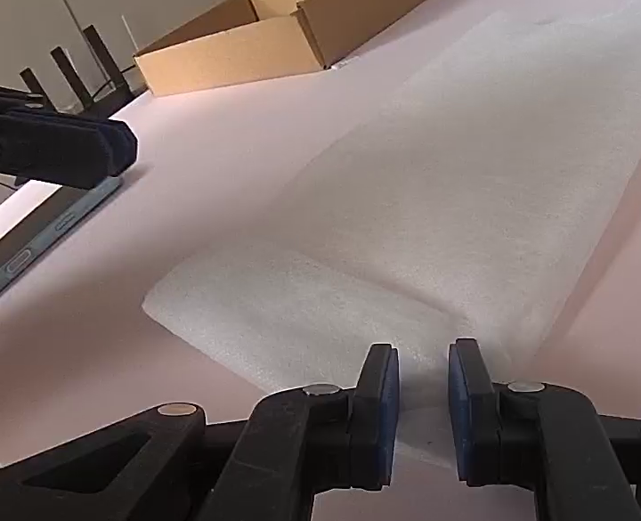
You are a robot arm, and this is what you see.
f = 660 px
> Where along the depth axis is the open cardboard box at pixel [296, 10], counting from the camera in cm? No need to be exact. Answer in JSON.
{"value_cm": 44}
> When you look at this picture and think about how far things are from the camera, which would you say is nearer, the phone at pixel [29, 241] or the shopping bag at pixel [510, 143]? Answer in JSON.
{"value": "shopping bag"}
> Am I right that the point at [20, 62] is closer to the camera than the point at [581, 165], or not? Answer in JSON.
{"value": false}
